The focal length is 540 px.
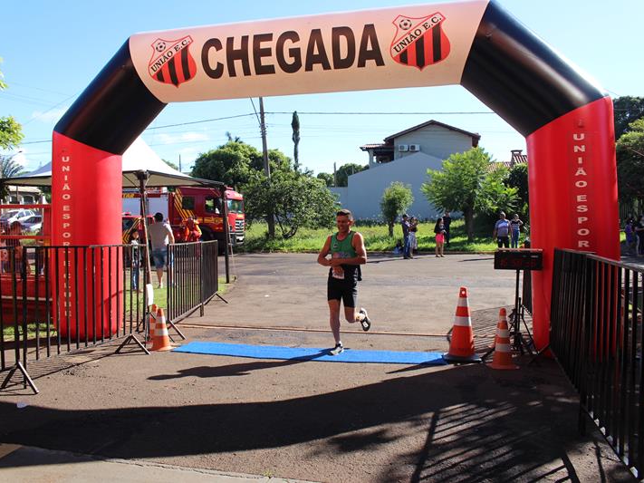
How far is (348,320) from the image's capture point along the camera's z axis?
22.7 ft

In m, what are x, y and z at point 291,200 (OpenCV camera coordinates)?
(-1.58, -2.09, 27.55)

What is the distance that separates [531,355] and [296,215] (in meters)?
21.8

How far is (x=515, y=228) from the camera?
20.8 metres

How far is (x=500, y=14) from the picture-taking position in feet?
19.9

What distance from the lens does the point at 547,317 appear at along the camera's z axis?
6.22 meters

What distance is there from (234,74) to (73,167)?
2546 millimetres

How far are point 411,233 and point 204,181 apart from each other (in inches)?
458

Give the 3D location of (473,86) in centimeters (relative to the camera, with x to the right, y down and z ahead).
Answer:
(186, -190, 661)

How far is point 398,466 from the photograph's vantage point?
370 cm

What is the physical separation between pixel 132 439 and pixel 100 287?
351cm

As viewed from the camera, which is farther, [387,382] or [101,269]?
[101,269]

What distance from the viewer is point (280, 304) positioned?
34.7 ft

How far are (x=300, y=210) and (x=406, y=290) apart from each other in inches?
617

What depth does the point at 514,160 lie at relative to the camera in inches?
2028

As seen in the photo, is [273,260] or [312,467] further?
[273,260]

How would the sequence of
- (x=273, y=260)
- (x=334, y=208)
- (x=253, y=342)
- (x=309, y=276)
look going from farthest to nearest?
1. (x=334, y=208)
2. (x=273, y=260)
3. (x=309, y=276)
4. (x=253, y=342)

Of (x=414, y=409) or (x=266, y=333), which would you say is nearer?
(x=414, y=409)

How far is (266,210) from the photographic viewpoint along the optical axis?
2761 centimetres

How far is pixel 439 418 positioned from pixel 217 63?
500 centimetres

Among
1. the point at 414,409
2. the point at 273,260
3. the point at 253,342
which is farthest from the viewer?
the point at 273,260

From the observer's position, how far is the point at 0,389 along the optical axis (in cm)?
533

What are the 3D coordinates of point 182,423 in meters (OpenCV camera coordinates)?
(-1.17, 1.52, 4.49)
